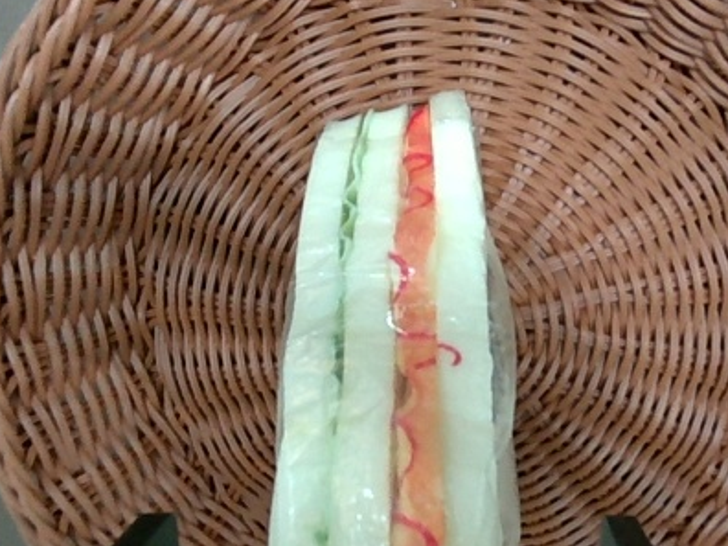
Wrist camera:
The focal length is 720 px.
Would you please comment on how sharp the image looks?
Slightly soft and grainy

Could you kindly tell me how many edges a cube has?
12 edges

Which is nearer in depth, the sandwich near (398, 399) or the surface at (250, 523)?
The sandwich near (398, 399)

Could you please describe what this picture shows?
A toy-like or real sandwich with pale layers and green, orange and red filling, in clear wrapping, lies in a brown woven basket.

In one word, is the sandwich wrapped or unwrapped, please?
Wrapped

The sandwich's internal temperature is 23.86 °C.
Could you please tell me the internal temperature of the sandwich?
23.86 °C

